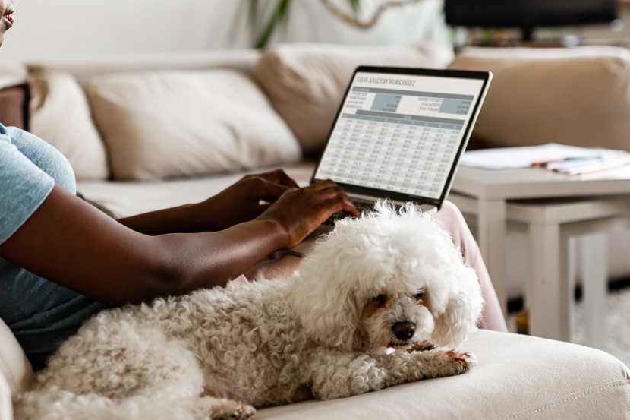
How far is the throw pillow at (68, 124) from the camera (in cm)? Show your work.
Edges: (40, 70), (82, 179)
Actual span ≈ 29.9 cm
Span in the image = √((82 − 40)² + (179 − 70)²) = 117 px
Focal length ≈ 1140 px
Distance from the camera = focal length × actual span / span in the image = 1140 × 29.9 / 117 = 291.3 cm
